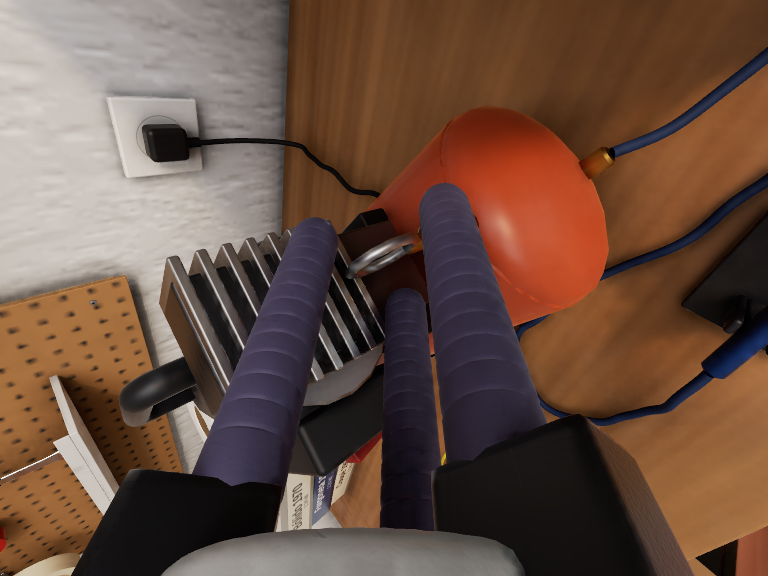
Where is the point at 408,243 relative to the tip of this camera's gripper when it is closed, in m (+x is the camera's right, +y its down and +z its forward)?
(0.007, 0.002, -0.013)

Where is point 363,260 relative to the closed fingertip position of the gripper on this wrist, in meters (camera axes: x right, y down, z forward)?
(-0.009, 0.008, -0.017)

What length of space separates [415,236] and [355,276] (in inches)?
1.09

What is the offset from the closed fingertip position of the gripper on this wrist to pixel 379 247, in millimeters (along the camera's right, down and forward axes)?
(-3, 4, -19)

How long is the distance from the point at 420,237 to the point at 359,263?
0.119ft

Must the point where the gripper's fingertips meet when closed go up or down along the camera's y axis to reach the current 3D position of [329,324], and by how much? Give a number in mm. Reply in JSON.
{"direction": "down", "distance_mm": 32}

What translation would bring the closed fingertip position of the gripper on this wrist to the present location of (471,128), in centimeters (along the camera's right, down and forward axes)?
(4.3, -6.3, 4.0)

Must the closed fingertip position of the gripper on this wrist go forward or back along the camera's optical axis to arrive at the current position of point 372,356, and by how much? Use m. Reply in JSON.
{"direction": "forward", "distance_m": 0.058}

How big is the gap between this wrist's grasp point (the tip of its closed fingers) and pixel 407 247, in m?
0.008

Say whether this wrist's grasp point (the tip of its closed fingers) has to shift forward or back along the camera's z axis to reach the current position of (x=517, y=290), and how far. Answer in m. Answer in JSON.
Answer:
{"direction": "forward", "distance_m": 0.036}

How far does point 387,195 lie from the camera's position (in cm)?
22.8

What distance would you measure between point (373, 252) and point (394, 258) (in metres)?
0.028

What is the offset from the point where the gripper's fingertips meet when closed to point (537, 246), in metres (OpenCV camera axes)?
(0.070, -0.002, 0.027)

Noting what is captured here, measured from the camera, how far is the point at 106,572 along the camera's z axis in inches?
1.87

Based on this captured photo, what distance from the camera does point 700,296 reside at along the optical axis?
0.750 feet

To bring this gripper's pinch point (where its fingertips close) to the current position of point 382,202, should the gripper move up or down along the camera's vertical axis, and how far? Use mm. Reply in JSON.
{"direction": "up", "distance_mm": 38}

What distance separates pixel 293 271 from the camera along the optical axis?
0.102m

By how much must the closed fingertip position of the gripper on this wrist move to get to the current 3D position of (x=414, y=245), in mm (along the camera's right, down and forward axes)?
(10, 1, -2)

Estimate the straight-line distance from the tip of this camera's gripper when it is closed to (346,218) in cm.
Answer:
34.1

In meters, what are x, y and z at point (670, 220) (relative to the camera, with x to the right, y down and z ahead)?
(0.187, -0.044, 0.233)
